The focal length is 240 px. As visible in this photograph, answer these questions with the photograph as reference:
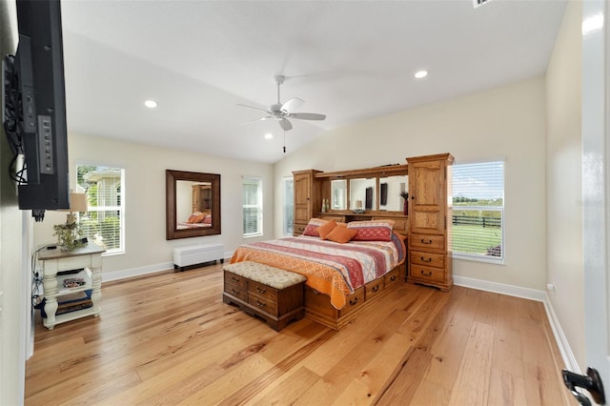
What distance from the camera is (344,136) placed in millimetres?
5457

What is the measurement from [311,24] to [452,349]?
3321 millimetres

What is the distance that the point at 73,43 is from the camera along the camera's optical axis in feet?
8.06

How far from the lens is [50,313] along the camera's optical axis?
8.46 feet

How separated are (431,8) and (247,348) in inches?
138

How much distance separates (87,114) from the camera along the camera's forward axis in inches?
139

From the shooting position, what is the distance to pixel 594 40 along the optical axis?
0.58m

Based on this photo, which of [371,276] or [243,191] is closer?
[371,276]

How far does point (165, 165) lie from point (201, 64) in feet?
8.78

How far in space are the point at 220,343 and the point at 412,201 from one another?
337cm

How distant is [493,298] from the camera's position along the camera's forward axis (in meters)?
3.38

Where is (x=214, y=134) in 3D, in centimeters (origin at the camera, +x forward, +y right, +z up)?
(479, -177, 134)

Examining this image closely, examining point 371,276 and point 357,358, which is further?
point 371,276

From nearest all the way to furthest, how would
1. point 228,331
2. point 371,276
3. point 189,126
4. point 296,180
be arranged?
point 228,331 → point 371,276 → point 189,126 → point 296,180

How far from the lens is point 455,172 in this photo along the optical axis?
402cm

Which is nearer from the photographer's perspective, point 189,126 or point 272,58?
point 272,58

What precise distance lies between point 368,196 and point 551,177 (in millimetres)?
2661

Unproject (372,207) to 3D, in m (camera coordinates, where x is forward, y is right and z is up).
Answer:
(4.92, 1.36, -0.09)

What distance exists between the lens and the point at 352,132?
531cm

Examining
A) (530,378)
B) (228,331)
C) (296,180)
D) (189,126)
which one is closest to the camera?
(530,378)

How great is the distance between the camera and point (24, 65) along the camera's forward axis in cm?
72

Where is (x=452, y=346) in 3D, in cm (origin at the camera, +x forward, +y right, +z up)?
(228, 138, -134)

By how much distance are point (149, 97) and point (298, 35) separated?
92.9 inches
